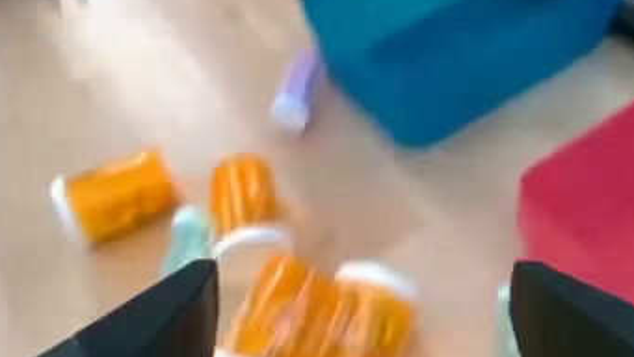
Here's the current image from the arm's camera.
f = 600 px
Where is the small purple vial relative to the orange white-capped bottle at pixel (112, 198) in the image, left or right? right
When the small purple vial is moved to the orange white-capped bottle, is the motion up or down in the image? down
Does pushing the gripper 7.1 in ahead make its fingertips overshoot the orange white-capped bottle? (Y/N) N
